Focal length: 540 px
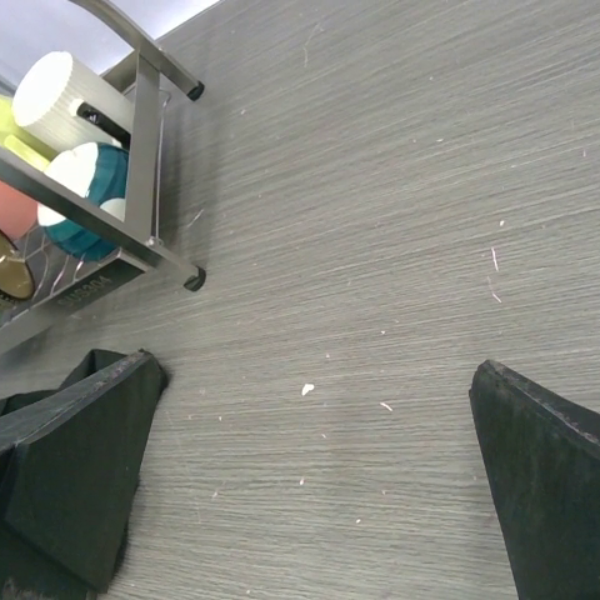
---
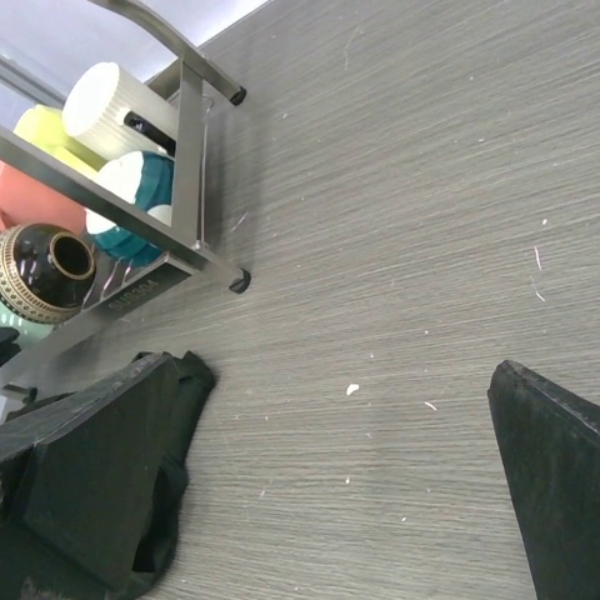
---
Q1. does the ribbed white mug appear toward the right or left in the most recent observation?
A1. Left

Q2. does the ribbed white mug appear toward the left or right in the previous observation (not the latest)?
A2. Left

